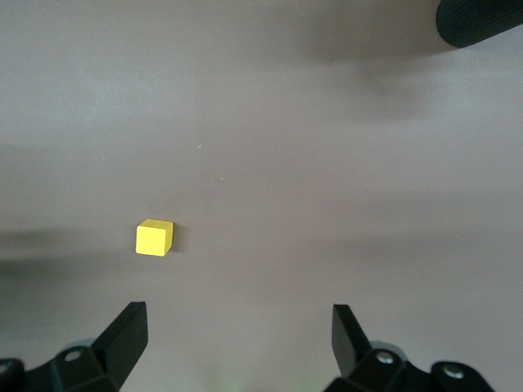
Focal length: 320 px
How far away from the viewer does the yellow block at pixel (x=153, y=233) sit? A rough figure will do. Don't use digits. Five hundred thirty-five millimetres
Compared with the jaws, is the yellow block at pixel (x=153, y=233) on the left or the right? Left
